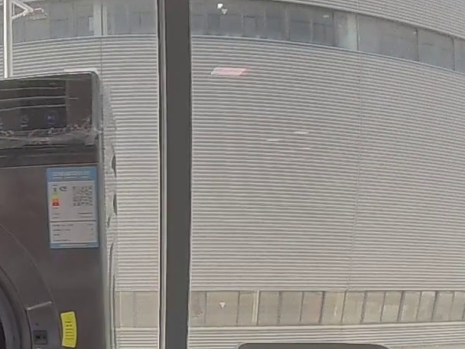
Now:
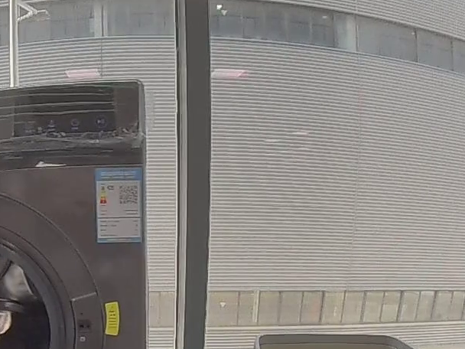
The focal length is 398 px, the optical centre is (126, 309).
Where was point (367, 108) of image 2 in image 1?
[359, 103]
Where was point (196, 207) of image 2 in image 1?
[177, 207]
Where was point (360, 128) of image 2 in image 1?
[352, 124]
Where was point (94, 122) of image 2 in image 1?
[44, 118]
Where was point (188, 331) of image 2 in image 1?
[170, 337]
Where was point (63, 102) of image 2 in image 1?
[12, 98]
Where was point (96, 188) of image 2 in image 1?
[48, 190]
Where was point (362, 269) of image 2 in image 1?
[355, 272]
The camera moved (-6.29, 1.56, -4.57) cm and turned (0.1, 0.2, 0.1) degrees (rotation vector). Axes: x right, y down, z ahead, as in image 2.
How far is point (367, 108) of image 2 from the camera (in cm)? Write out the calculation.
Same point in image 1: (359, 103)
Lens distortion: too large to triangulate
Estimated depth ≈ 103.3 cm
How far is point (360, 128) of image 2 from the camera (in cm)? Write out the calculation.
Same point in image 1: (352, 124)
Lens distortion: too large to triangulate
Estimated depth ≈ 105.6 cm
